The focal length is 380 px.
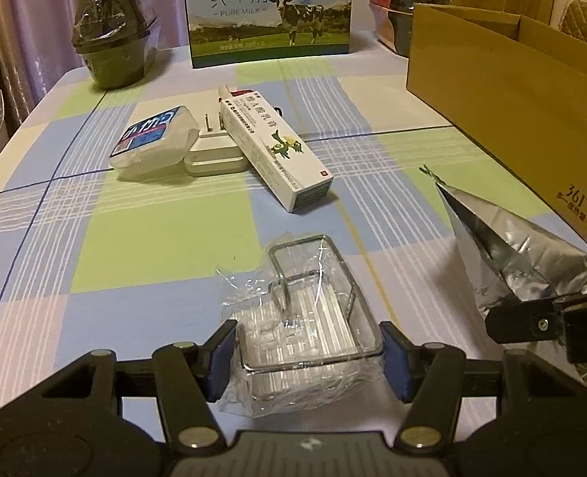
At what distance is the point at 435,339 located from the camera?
0.210m

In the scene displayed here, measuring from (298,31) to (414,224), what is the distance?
17.30 inches

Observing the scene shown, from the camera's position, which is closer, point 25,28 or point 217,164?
point 217,164

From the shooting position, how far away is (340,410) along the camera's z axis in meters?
0.182

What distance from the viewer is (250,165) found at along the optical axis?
1.152ft

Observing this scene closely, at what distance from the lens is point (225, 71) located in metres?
0.550

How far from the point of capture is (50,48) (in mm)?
1174

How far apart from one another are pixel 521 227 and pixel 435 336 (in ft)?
0.286

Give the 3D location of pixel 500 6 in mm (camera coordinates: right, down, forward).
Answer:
(526, -601, 736)

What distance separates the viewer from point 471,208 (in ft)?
0.545

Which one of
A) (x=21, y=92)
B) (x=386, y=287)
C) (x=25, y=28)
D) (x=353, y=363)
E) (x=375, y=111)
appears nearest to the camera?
(x=353, y=363)

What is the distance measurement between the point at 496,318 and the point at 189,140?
0.289m

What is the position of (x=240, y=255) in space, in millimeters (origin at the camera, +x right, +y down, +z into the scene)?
(-38, 12, 269)

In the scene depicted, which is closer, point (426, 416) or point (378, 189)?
point (426, 416)

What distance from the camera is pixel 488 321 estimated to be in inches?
6.49

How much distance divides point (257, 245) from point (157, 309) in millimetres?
85

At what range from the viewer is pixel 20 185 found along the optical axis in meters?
0.352
